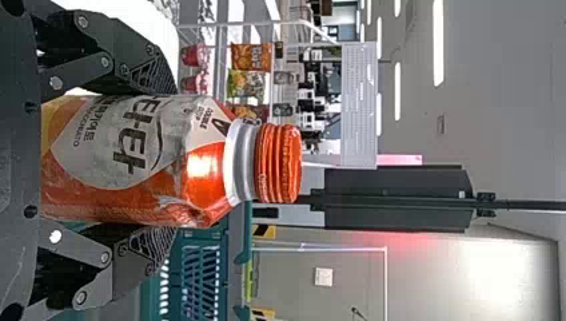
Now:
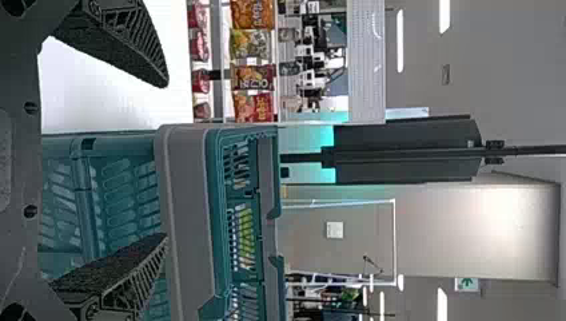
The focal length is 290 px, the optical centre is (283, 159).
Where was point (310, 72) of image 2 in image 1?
[310, 115]
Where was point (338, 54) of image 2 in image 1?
[338, 99]
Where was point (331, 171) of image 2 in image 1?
[320, 215]
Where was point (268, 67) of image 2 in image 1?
[264, 107]
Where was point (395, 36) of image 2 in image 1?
[393, 86]
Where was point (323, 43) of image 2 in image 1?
[324, 88]
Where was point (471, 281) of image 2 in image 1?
out of view
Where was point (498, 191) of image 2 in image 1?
[493, 246]
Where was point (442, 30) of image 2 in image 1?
[436, 83]
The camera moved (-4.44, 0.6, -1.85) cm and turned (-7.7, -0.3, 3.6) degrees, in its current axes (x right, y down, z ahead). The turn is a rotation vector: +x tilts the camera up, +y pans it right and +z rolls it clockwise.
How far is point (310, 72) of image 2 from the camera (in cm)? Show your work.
Match in image 1: (310, 115)
Lens distortion: small
Without the rotation = (310, 115) rotated by (7.7, 0.3, -3.6) degrees = (308, 72)
Disparity in x = 308 − 310 = -2 px, too small to triangulate
Depth by eye ≈ 753.7 cm
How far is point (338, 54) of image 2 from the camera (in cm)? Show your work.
Match in image 1: (338, 99)
Lens distortion: small
Without the rotation = (338, 99) rotated by (7.7, 0.3, -3.6) degrees = (336, 53)
Disparity in x = 336 − 338 = -2 px, too small to triangulate
Depth by eye ≈ 735.1 cm
